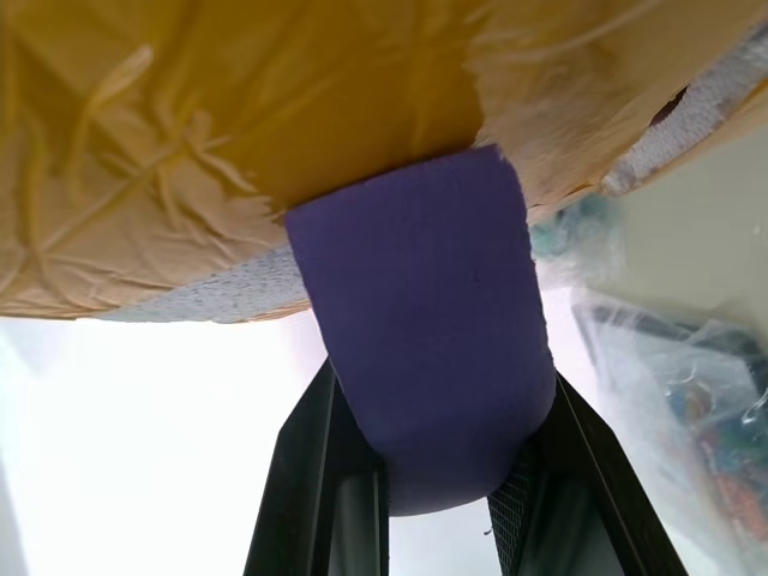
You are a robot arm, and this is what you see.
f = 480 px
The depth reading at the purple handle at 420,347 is 5.9 centimetres.
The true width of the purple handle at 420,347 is 2.7 centimetres.
